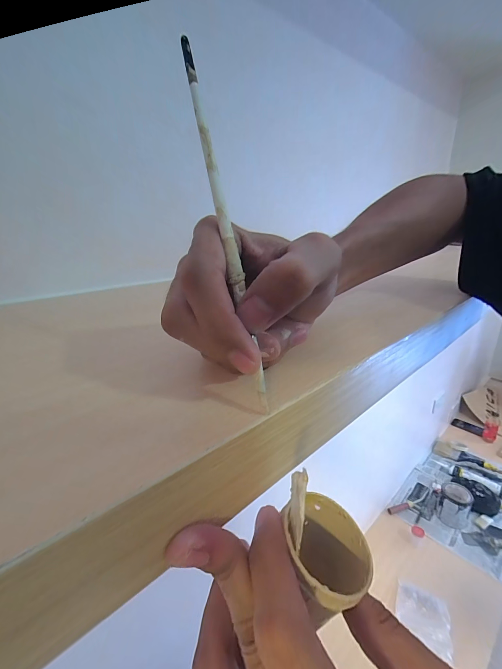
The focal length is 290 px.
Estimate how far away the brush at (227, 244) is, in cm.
14.1
